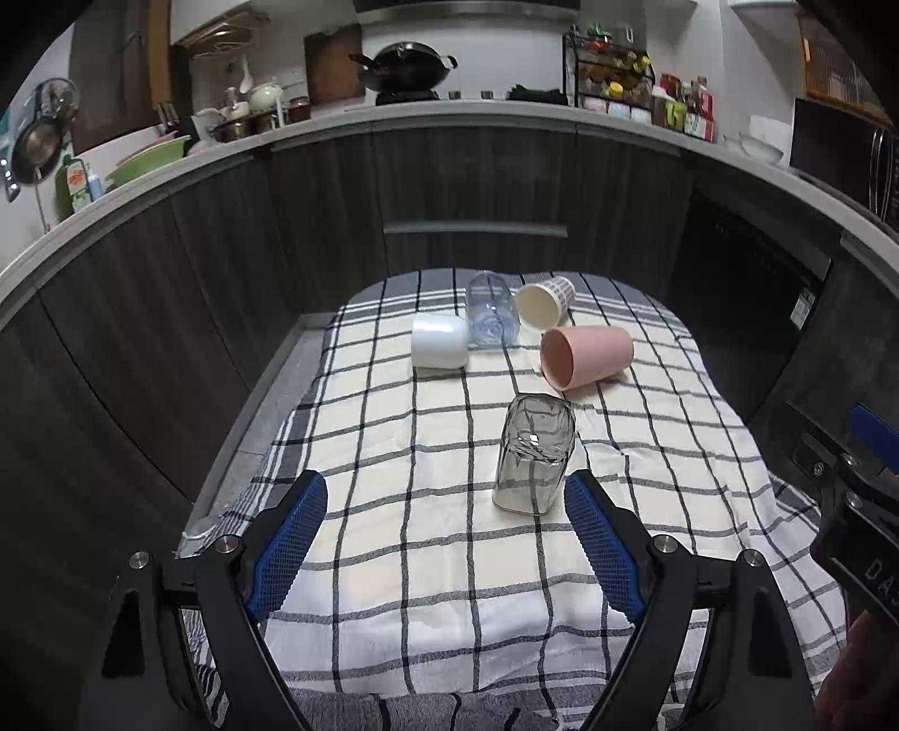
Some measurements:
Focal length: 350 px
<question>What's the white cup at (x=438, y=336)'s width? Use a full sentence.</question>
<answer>The width of the white cup at (x=438, y=336) is 2.5 in.</answer>
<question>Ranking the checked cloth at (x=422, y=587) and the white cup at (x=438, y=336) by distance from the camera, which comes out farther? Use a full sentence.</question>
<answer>Between the white cup at (x=438, y=336) and the checked cloth at (x=422, y=587), the one that lies farther from the camera is the white cup.</answer>
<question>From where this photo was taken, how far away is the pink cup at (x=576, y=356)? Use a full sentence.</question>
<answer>From the lens, the pink cup at (x=576, y=356) is about 13.7 in away.</answer>
